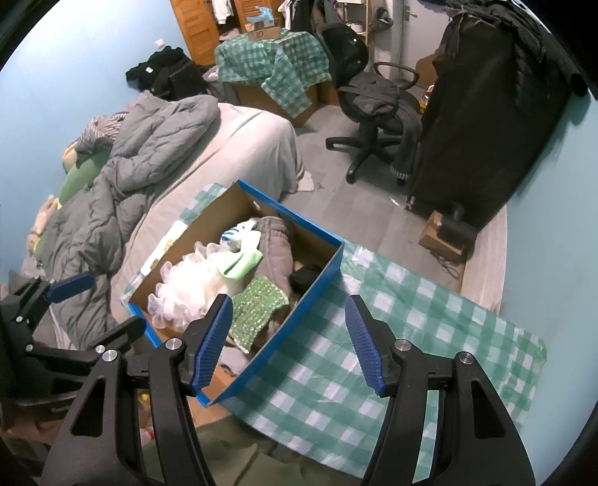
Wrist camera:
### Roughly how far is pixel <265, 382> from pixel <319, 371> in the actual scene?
9.4 cm.

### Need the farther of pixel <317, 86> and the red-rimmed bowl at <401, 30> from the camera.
Can't see any red-rimmed bowl.

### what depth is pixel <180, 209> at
87.9 cm.

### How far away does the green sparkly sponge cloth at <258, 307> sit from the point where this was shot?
30.4 cm.

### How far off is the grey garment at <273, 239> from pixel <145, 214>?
82.0 cm.

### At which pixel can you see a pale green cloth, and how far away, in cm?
<239, 262>, 33.5 cm

